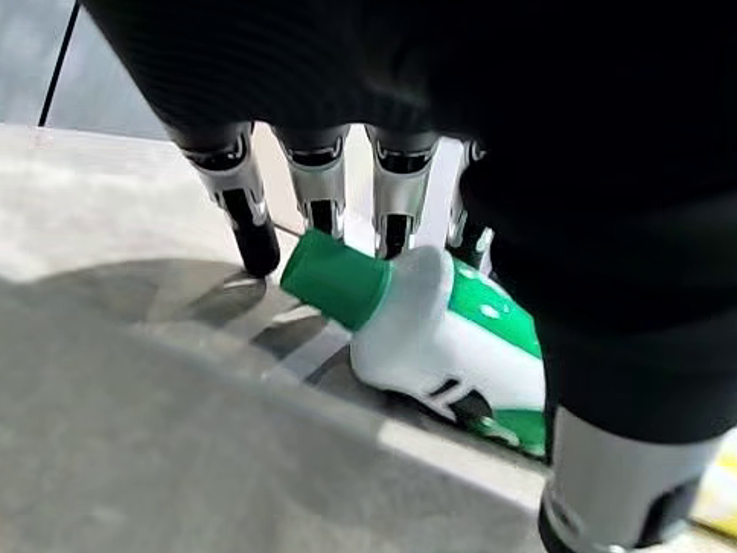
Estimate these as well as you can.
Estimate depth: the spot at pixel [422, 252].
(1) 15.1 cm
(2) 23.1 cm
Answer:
1
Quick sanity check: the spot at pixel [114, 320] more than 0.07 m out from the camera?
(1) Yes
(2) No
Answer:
1
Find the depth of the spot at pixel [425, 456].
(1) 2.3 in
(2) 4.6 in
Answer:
2
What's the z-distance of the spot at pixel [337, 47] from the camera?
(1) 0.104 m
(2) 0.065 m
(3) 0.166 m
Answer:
2
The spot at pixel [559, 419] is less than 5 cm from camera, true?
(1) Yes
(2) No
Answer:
2
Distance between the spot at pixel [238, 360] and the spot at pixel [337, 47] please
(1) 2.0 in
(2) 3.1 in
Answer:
2
